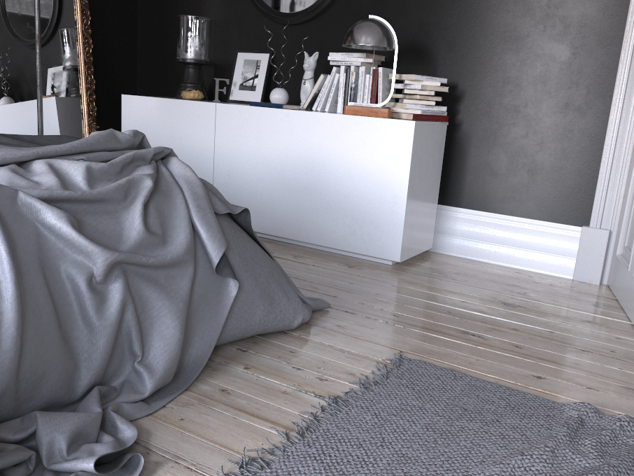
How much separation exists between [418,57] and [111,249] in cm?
286

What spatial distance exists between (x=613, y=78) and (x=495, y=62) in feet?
2.30

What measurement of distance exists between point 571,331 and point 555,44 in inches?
71.4

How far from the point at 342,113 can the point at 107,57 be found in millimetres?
2342

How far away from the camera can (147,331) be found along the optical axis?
6.59 ft

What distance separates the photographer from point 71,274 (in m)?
1.85

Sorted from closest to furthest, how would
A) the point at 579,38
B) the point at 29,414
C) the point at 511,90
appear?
1. the point at 29,414
2. the point at 579,38
3. the point at 511,90

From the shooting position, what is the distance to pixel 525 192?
3941 mm

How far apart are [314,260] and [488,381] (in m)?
1.71

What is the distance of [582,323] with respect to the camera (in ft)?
9.91

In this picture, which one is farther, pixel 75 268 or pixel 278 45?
pixel 278 45

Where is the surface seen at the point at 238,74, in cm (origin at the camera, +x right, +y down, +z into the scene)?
(-61, -128, 487)

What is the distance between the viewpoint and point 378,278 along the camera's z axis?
11.5ft

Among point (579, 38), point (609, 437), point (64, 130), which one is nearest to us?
point (609, 437)

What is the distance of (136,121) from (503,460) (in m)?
3.82

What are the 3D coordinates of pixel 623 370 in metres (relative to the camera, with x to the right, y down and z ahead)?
(1.23, 0.53, 2.49)

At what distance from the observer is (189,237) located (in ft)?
7.18

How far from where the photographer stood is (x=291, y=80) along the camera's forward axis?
4.71 meters

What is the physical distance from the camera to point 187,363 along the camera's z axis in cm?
216

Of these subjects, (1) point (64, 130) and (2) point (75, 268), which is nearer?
(2) point (75, 268)

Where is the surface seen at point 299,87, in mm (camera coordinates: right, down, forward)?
(-129, -1127, 4676)

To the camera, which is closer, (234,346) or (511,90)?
(234,346)

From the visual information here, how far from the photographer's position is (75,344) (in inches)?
72.4
